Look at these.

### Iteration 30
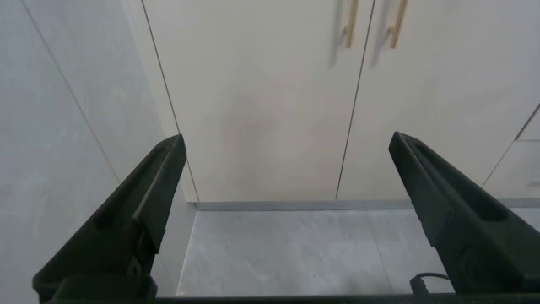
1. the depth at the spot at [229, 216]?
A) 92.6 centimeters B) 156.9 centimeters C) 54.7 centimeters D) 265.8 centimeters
A)

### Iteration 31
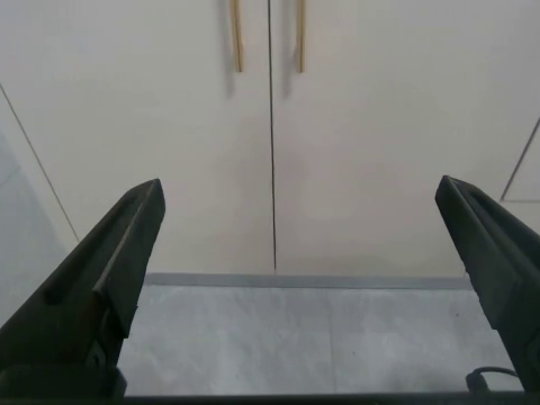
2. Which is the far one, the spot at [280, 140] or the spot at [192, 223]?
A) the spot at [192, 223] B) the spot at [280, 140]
A)
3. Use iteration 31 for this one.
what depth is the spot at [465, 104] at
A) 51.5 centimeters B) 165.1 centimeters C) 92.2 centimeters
A)
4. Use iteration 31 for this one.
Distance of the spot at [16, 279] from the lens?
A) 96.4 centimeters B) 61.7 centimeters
B)
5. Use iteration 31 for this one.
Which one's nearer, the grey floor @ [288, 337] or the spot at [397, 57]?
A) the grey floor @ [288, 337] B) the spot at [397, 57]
B)
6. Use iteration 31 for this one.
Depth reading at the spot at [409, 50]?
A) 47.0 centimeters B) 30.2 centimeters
A)
